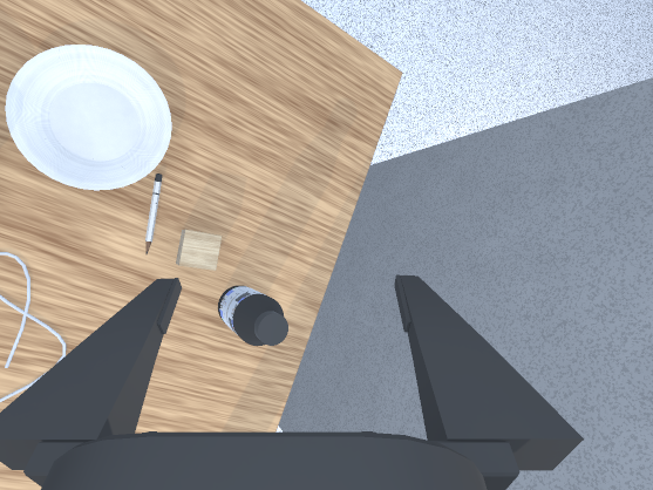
Input: Looking at this photo, what's the depth of the block near column 198, row 250 (centimeters)? Round it. Use a full sentence.
Output: Along the camera's viewing axis, the block near column 198, row 250 is 42 cm out.
Input: Camera distance of the plate near column 88, row 117 (centimeters)? Round it. Use a full sentence.
Output: The plate near column 88, row 117 has a depth from the camera of 40 cm.
Input: From this vantage point, how far off is the bottle near column 253, row 315 (centimeters)? Round it. Use a full sentence.
Output: The bottle near column 253, row 315 appears at a camera distance of 37 cm.
Input: So how far is the pencil near column 152, row 211 from the spot at column 462, row 20 (centimeters)? Round it. Use a full sentence.
Output: The segment joining the pencil near column 152, row 211 and the spot at column 462, row 20 has a length of 192 cm.
